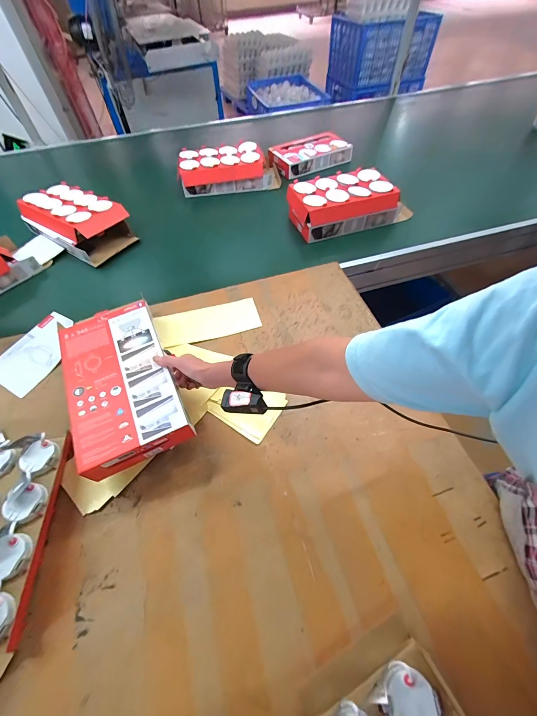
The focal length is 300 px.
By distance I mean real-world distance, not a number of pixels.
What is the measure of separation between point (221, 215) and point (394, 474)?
112.7cm

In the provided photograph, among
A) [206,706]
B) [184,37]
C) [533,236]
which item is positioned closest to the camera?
[206,706]

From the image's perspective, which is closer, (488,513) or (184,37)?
(488,513)

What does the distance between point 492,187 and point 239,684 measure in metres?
1.91

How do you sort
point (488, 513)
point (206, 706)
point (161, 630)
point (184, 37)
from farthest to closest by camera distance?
point (184, 37) → point (488, 513) → point (161, 630) → point (206, 706)

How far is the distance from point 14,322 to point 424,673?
1179 millimetres

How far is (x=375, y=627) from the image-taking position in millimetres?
422

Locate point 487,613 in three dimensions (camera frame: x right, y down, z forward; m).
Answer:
(0.313, 0.364, 0.429)

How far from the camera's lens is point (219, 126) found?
1.54 m

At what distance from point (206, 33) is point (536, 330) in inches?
107.86

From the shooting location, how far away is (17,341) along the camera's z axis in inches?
28.40

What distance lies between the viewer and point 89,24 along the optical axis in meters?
1.46

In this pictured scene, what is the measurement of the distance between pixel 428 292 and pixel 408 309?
5.01 inches

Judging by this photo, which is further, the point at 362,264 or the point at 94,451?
the point at 362,264

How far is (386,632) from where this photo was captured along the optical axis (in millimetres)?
419

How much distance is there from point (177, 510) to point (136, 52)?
247.3 cm

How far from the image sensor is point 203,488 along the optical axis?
538 mm

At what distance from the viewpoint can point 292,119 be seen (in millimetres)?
1651

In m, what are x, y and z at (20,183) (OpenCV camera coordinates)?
(-1.323, -0.927, 1.602)

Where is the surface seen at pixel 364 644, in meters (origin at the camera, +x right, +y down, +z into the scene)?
(0.131, 0.393, 0.412)

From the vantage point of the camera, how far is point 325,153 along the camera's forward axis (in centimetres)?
120.8

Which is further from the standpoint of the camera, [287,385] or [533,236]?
[533,236]

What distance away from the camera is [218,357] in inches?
27.34
